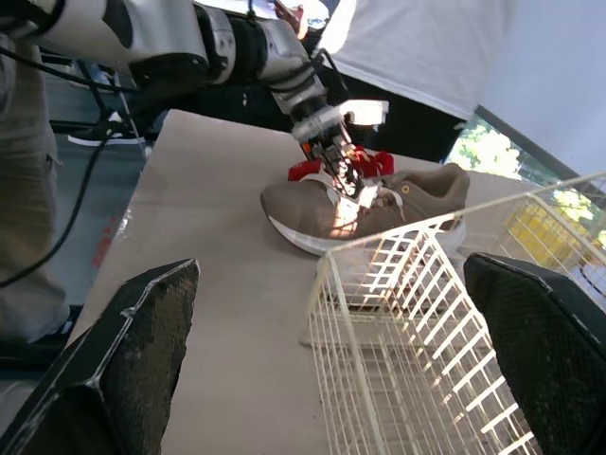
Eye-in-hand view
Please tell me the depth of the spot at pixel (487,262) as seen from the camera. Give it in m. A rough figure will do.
0.09 meters

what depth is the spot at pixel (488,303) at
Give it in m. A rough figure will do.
0.09 meters

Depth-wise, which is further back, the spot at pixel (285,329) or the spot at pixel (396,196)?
the spot at pixel (396,196)

